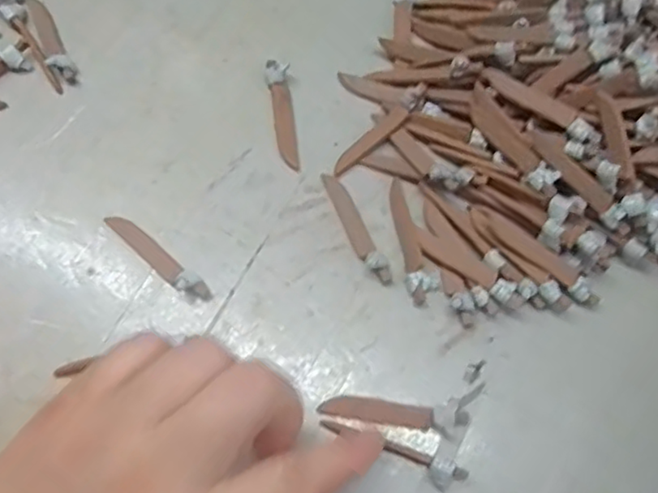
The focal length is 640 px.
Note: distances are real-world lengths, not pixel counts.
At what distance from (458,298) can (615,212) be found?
0.254 feet

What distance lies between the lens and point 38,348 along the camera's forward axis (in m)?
0.27

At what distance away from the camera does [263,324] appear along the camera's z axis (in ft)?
0.90

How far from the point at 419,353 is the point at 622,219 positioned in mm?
104

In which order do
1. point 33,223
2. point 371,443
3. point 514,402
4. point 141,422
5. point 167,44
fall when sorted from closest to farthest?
point 141,422 → point 371,443 → point 514,402 → point 33,223 → point 167,44

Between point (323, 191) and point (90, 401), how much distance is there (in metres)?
0.14

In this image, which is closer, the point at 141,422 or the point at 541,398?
the point at 141,422

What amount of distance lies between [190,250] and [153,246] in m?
0.02

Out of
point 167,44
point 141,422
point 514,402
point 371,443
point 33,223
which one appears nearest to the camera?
point 141,422

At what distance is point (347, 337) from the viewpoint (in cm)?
27.4

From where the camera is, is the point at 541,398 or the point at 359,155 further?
the point at 359,155

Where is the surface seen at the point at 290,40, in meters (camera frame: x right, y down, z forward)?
(-0.020, -0.105, 0.325)

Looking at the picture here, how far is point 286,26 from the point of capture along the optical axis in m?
0.33

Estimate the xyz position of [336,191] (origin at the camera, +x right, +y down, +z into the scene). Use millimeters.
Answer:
(4, -25, 297)

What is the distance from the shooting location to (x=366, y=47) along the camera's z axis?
12.67 inches

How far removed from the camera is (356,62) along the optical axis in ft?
1.05

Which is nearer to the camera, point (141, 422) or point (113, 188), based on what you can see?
point (141, 422)

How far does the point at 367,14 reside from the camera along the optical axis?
1.082ft

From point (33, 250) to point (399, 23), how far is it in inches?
8.09

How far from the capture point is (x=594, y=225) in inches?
10.95

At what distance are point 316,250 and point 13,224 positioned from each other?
0.14 m

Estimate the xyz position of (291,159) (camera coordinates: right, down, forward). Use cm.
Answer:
(-1.7, -4.1, 30.2)

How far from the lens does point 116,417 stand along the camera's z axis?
0.20 metres
